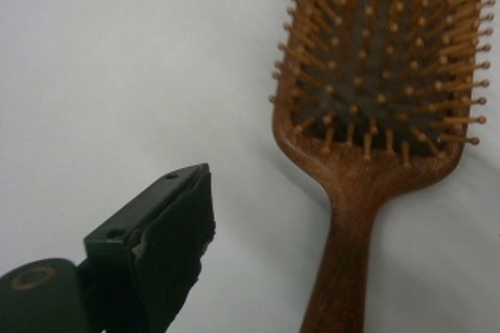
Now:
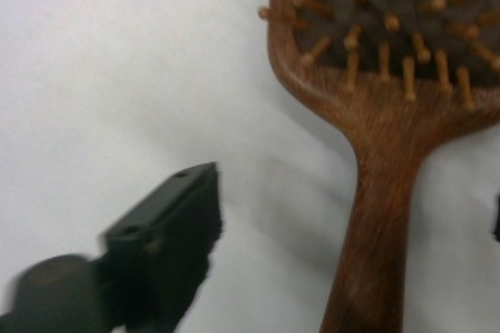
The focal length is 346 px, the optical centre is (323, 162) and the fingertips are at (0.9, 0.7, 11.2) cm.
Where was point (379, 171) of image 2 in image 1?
[346, 212]
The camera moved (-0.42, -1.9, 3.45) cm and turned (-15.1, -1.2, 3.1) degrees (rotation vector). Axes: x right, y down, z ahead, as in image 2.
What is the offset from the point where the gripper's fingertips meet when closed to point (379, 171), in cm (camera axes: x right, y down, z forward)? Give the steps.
Same point in image 1: (346, 212)
Lens distortion: small
Corrected for the turn = (346, 212) rotated by (15.1, 1.2, -3.1) degrees = (353, 119)
Shift in y = 119 - 171 = -52 px
Pixels from centre = 119 - 162 = -43 px
Depth = (focal length × move down - pixels from centre × move ahead) / shift = (346 × (-1.9) - (-43) × 3.45) / (-52) = (-657.4 - (-148.35)) / (-52) = -509.05 / (-52) = 9.8 cm
Right of the camera = (x - centre x) × depth / focal length = (379 - 323) × 9.8 / 346 = 1.6 cm
Down from the camera = (y - centre y) × depth / focal length = (171 - 162) × 9.8 / 346 = 0.3 cm
Offset = (right, down, depth) - fingertips = (1.6, 0.3, 9.8) - (0.9, 0.7, 11.2) = (0.7, -0.4, -1.4) cm
Between the fingers? yes
